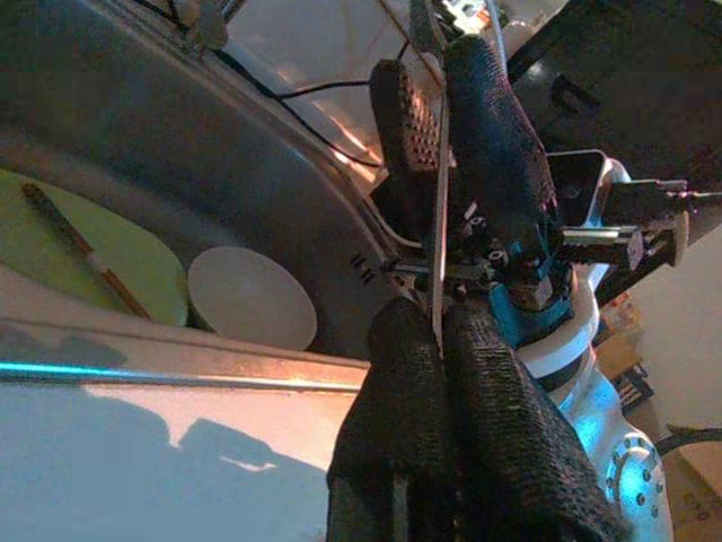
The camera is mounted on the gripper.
Query: How far back from the lens is the spot at pixel x=122, y=115? Answer in centimeters.
Result: 46.3 centimeters
Query: Give the depth of the green plate at x=124, y=264 relative to the camera. Answer in centimeters.
Result: 43.9 centimeters
Query: How much farther from the camera is the chopstick at x=79, y=243 than the spot at pixel x=201, y=357? Answer in centimeters.
Result: 20.0 centimeters
Query: Which of the spot at pixel x=302, y=263 and the spot at pixel x=69, y=138 is at the front, depth-wise?
Result: the spot at pixel x=69, y=138
Query: Please tell me the depth of the spot at pixel x=148, y=18 as seen from the camera. Answer in centimeters.
Result: 45.7 centimeters
Query: How far are the green plate at x=124, y=264 and the spot at pixel x=122, y=115 from each other? Answer in centimeters.
Result: 15.5 centimeters
Query: Give the depth of the spot at pixel x=219, y=322 relative to the camera. Answer in centimeters.
Result: 49.3 centimeters
